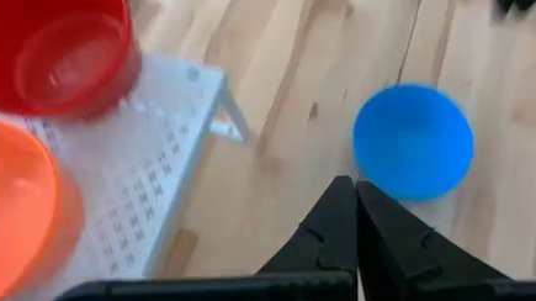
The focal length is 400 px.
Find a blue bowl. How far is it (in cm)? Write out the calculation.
Pixel: (410, 131)
Edges: (353, 142), (472, 142)
Span in pixels = 472 - 353 = 119 px
Physical span ≈ 11.9 cm
Distance from the camera = focal length * physical span / span in pixels = 400 * 11.9 / 119 = 40.0 cm
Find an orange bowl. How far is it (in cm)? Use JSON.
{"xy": [3, 202], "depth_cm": 26.4}
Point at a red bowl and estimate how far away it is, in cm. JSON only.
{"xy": [43, 48], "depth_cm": 31.5}
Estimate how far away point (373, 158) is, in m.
0.397
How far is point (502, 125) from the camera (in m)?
0.448
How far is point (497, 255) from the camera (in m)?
0.397
